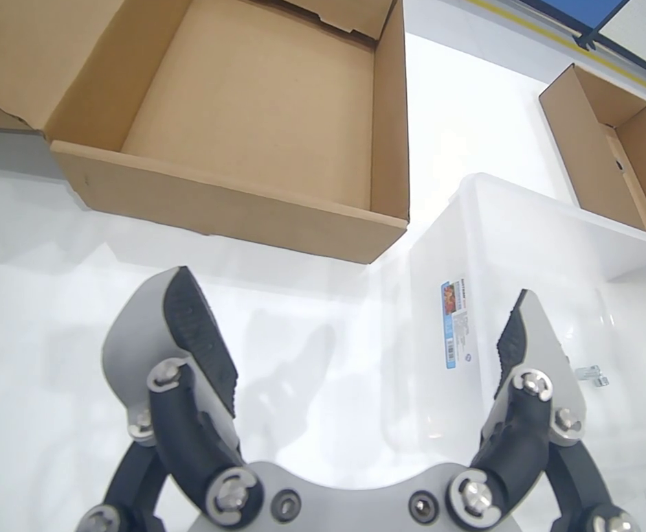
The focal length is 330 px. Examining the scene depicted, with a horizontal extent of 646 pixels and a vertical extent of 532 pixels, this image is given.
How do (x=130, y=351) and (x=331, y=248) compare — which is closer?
(x=130, y=351)

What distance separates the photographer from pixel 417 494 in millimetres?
60

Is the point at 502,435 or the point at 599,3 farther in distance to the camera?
the point at 599,3

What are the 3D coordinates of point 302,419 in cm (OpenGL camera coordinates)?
(-1.4, -10.5, -22.1)

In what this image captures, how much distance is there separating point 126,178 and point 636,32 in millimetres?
3634

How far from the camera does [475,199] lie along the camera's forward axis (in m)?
0.214

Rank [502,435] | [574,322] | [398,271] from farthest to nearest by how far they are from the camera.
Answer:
[574,322], [398,271], [502,435]

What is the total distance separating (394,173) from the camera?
265 mm

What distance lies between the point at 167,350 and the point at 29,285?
0.191 m

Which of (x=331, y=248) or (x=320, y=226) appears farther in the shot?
(x=331, y=248)

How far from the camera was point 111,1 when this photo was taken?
0.765 feet

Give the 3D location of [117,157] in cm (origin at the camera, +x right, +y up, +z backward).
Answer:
(-11.1, 5.9, -18.0)

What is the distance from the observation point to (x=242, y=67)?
1.089ft

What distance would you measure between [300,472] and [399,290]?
0.520 feet

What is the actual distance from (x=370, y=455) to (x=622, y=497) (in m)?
0.298

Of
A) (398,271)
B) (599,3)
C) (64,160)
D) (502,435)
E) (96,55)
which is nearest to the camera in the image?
(502,435)

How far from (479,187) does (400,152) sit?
7.0 centimetres

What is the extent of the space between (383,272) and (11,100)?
0.889 ft

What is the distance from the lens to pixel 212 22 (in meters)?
0.345

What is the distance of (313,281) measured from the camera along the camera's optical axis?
26.3 centimetres

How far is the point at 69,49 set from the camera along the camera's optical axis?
0.208 meters

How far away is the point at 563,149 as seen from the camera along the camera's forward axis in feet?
1.477

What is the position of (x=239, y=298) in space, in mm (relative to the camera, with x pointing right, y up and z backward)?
(-60, -24, -241)
